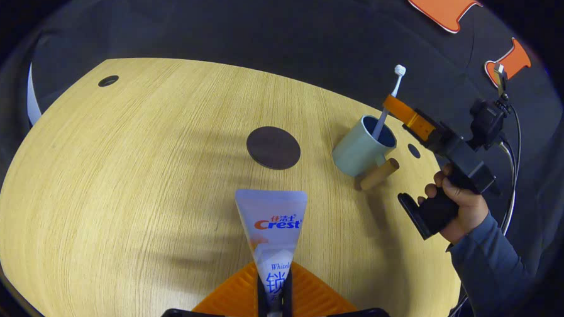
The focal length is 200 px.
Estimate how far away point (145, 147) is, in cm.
27.6
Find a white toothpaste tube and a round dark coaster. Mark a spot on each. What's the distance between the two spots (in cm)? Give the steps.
White toothpaste tube: at (273, 224), depth: about 10.7 cm
Round dark coaster: at (273, 148), depth: about 34.4 cm
Gap across the image: about 8.5 cm
Depth gap = 34.4 - 10.7 = 23.7 cm
Total distance = sqrt(gap across the image^2 + depth gap^2) = sqrt(8.5^2 + 23.7^2) = 25.2 cm
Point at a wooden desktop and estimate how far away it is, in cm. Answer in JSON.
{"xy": [134, 186], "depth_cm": 23.8}
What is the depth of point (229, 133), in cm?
33.9
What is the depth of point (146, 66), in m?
0.387
